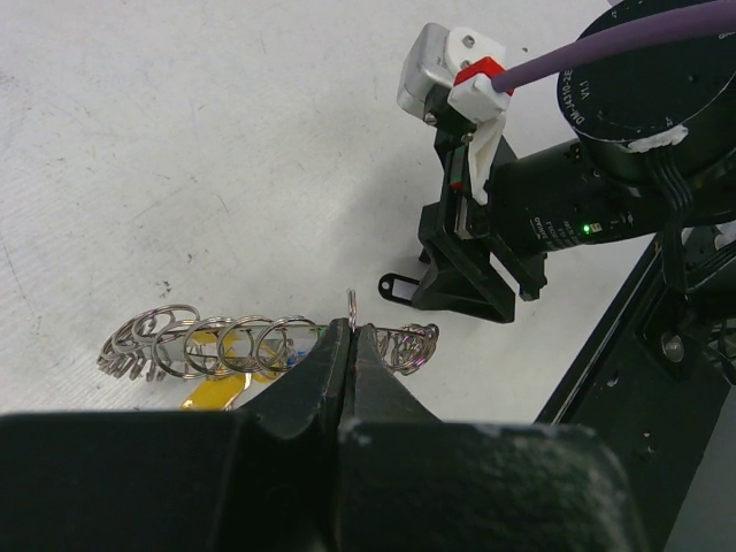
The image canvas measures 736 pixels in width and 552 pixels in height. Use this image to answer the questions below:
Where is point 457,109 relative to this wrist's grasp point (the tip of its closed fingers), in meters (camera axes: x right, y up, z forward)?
(0.043, 0.089, 0.039)

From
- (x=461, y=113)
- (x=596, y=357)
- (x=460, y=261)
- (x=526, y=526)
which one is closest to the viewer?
(x=526, y=526)

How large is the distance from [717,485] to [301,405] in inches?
20.14

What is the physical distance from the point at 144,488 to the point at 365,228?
1.089 feet

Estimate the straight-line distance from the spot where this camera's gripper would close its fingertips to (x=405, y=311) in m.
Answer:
0.205

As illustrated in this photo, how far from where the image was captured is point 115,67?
1.044 ft

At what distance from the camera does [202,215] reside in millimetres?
314

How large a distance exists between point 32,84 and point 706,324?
2.030 feet

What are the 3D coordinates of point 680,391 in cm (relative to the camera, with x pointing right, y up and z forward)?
(30.5, -10.7, 43.4)

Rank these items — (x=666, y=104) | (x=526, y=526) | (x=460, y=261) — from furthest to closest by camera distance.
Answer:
(x=460, y=261) > (x=666, y=104) > (x=526, y=526)

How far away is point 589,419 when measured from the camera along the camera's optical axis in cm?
39.0

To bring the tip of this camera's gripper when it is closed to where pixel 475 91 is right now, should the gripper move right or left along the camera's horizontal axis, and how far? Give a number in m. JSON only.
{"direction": "right", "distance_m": 0.047}

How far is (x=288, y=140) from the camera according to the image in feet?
1.158

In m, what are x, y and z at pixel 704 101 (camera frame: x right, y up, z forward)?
(0.115, 0.061, 0.151)

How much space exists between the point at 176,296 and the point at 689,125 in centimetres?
28.1

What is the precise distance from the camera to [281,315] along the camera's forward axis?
316 millimetres

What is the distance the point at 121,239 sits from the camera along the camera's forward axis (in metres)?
0.291

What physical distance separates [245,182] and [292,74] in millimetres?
109

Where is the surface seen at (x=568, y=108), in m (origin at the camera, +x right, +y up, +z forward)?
(0.080, 0.068, 0.176)

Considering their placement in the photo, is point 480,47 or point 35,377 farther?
point 35,377

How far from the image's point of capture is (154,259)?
295mm

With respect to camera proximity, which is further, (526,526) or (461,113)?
(461,113)

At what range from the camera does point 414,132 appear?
40.0cm

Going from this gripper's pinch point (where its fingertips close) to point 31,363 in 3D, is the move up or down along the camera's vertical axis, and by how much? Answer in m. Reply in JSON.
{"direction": "down", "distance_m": 0.030}

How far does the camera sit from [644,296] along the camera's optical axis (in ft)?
1.483

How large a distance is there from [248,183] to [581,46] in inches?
9.70

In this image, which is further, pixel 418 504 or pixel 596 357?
pixel 596 357
